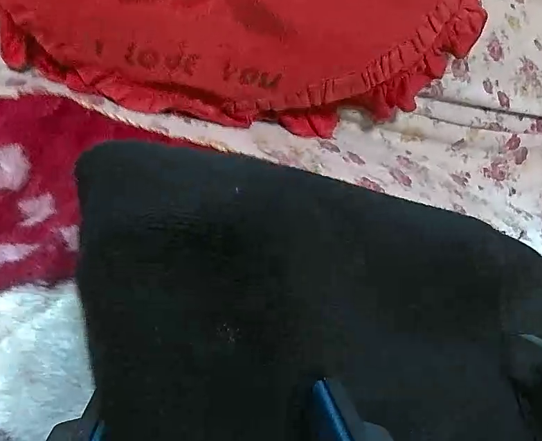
**Question:** Q: distance between pixel (501, 410) and pixel (205, 183)?
(1) 7.8 inches
(2) 2.8 inches
(3) 3.9 inches
(4) 5.5 inches
**Answer:** 4

**Question:** please estimate depth for pixel (478, 349)
(1) 4.0 inches
(2) 13.3 inches
(3) 8.9 inches
(4) 5.9 inches
**Answer:** 4

**Question:** depth of pixel (529, 134)
(1) 11.2 inches
(2) 7.0 inches
(3) 17.9 inches
(4) 4.4 inches
**Answer:** 3

**Question:** Please report the distance between the lens and pixel (501, 410).
(1) 5.5 inches
(2) 3.5 inches
**Answer:** 1

**Question:** I need the depth offset of pixel (525, 245) relative to pixel (205, 183), please.
(1) 5.4 inches
(2) 3.0 inches
**Answer:** 2

**Question:** Let me know the depth of pixel (156, 93).
(1) 11.8 inches
(2) 1.2 inches
(3) 2.6 inches
(4) 5.5 inches
**Answer:** 1

**Question:** Estimate the camera's range to pixel (513, 308).
(1) 4.3 inches
(2) 6.7 inches
(3) 10.3 inches
(4) 15.8 inches
**Answer:** 2

